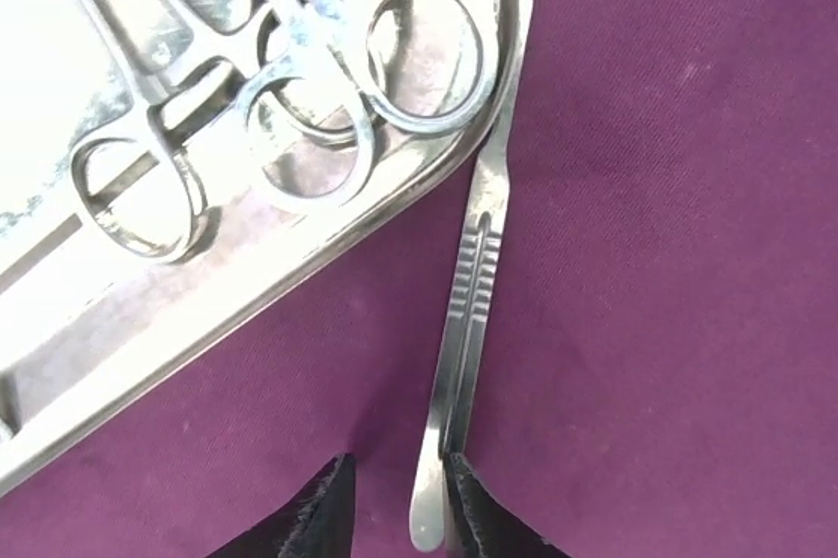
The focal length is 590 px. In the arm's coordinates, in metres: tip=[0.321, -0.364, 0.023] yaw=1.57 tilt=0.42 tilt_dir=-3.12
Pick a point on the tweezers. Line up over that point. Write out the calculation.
Tweezers: pixel (480, 241)
Spot straight below the gripper: (400, 451)
Offset right in the picture ≈ 0.018 m
Offset up in the picture ≈ 0.054 m
Picture right, in the arm's axes = (cos(yaw), sin(yaw)) = (cos(1.57), sin(1.57)) = (0.001, 1.000)
Picture up, in the arm's axes = (-sin(yaw), cos(yaw)) = (-1.000, 0.001)
Move = offset right * picture right + offset up * picture up = 0.018 * (0.001, 1.000) + 0.054 * (-1.000, 0.001) = (-0.054, 0.018) m
Goal = tip + move = (0.321, -0.364) + (-0.054, 0.018) = (0.267, -0.346) m
Length of the move = sqrt((-0.054)^2 + 0.018^2) = 0.057 m
Lined up already (within 0.02 m)? 0.057 >= 0.02, so no
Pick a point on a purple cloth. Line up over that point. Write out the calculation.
Purple cloth: pixel (688, 417)
Spot straight below the gripper: (400, 451)
Offset right in the picture ≈ 0.074 m
Offset up in the picture ≈ 0.010 m
Picture right, in the arm's axes = (cos(yaw), sin(yaw)) = (cos(1.57), sin(1.57)) = (0.001, 1.000)
Picture up, in the arm's axes = (-sin(yaw), cos(yaw)) = (-1.000, 0.001)
Move = offset right * picture right + offset up * picture up = 0.074 * (0.001, 1.000) + 0.010 * (-1.000, 0.001) = (-0.010, 0.074) m
Goal = tip + move = (0.321, -0.364) + (-0.010, 0.074) = (0.311, -0.290) m
Length of the move = sqrt((-0.010)^2 + 0.074^2) = 0.075 m
Lined up already (within 0.02 m)? 0.075 >= 0.02, so no
